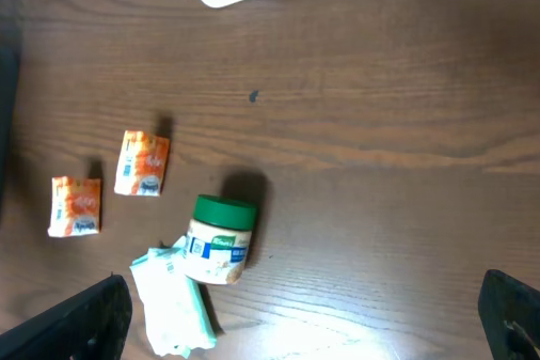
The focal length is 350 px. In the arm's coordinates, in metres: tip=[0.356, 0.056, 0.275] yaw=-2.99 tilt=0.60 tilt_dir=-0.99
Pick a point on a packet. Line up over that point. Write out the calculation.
Packet: at (142, 163)
Where the gripper would land: (374, 238)
Offset right in the image ≈ -0.262 m
Offset up in the image ≈ 0.082 m
Image right, in the arm's axes = (cos(yaw), sin(yaw)) = (cos(-2.99), sin(-2.99)) = (-0.989, -0.151)
Image up, in the arm's axes = (-sin(yaw), cos(yaw)) = (0.151, -0.989)
Move = offset right × image right + offset up × image up = -0.262 × (-0.989, -0.151) + 0.082 × (0.151, -0.989) = (0.272, -0.042) m
Target = tip + move = (0.356, 0.056) + (0.272, -0.042) = (0.628, 0.014) m
Length of the move = √(0.272² + (-0.042)²) = 0.275 m
Already lined up (within 0.02 m)? 0.275 ≥ 0.02, so no
